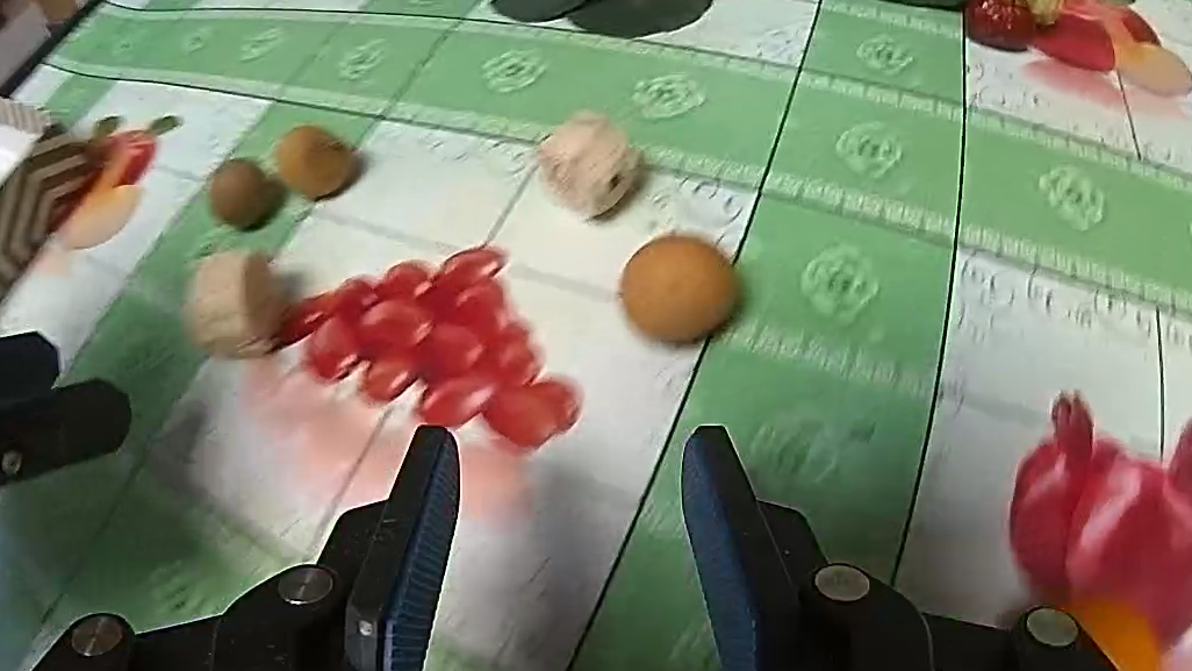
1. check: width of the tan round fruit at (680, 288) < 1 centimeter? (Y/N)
N
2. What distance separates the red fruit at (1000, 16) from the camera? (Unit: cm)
21.5 centimeters
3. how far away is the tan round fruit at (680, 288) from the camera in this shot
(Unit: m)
0.158 meters
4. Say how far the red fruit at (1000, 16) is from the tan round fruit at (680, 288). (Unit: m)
0.175 meters
